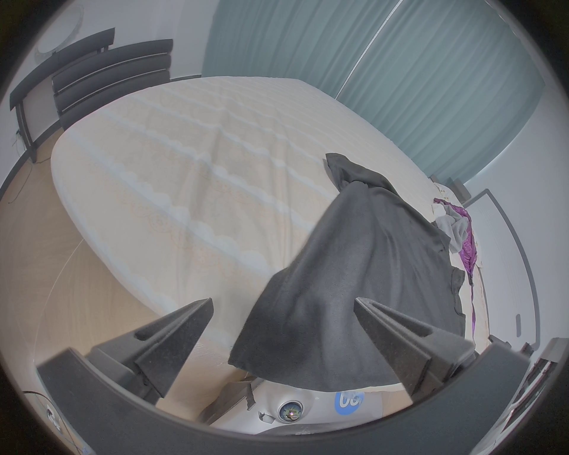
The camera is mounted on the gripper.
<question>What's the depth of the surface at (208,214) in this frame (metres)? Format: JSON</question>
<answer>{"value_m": 0.147}</answer>
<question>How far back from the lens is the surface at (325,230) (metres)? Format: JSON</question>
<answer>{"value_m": 0.187}</answer>
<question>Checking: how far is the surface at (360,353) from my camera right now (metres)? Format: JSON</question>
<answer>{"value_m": 0.131}</answer>
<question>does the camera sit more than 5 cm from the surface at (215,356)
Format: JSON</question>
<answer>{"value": true}</answer>
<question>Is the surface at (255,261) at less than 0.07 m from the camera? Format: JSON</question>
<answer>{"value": false}</answer>
